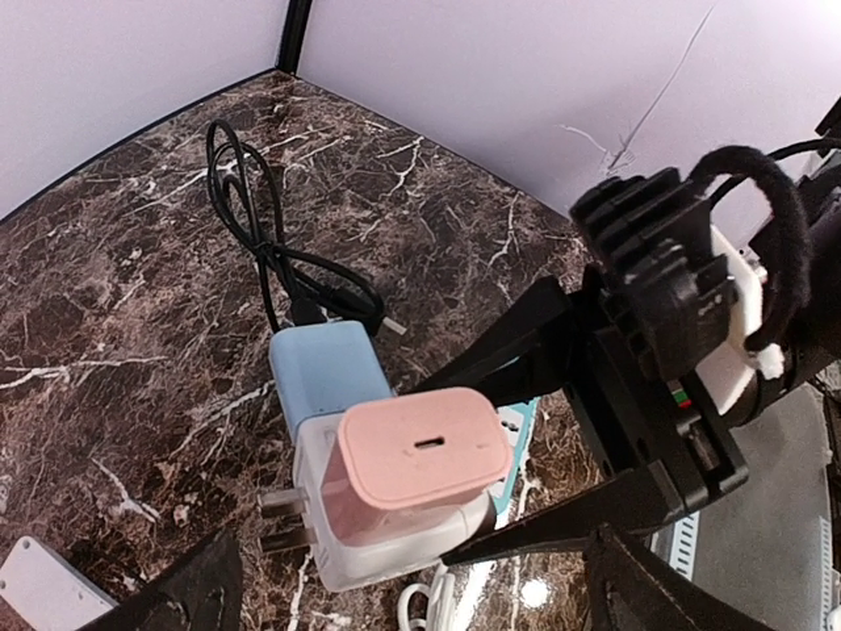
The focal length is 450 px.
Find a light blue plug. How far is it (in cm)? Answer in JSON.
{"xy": [325, 364], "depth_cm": 17.1}
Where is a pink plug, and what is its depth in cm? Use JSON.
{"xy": [413, 456], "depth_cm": 10.1}
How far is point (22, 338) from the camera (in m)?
0.298
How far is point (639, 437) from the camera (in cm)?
13.1
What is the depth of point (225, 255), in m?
0.423
